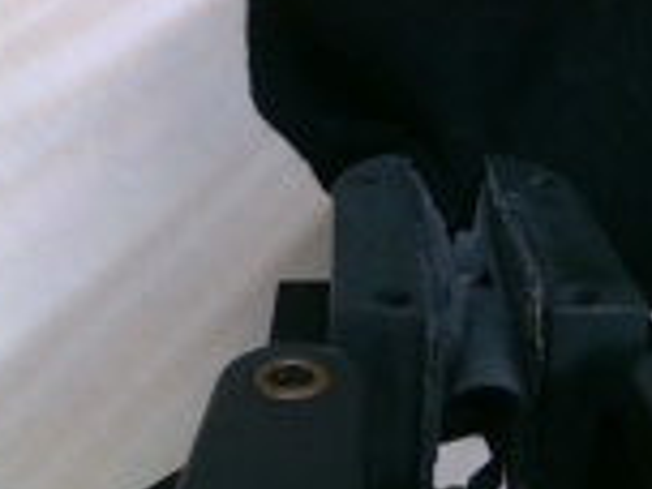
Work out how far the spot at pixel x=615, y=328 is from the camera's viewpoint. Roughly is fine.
8 cm
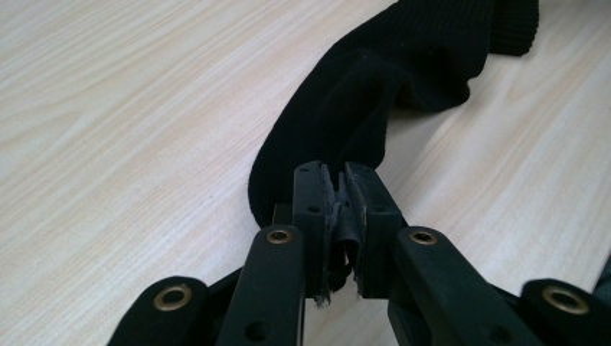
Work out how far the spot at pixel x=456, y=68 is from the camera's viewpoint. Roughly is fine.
16 cm
